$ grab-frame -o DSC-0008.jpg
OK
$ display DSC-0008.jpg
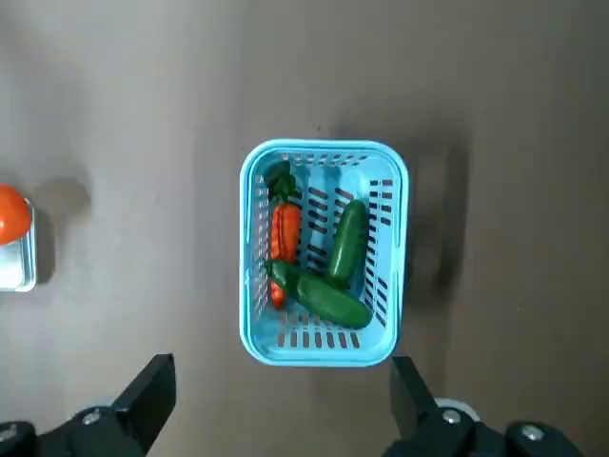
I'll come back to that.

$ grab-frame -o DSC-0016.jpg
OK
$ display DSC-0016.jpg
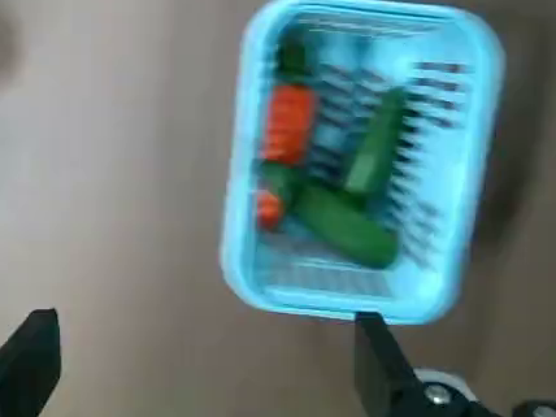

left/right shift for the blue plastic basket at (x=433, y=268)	18.2cm to the right
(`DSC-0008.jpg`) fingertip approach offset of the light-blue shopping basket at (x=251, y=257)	29.3cm
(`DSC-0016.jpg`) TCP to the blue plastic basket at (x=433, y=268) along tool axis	28.4cm
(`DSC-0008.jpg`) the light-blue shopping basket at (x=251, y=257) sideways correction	5.8cm to the left
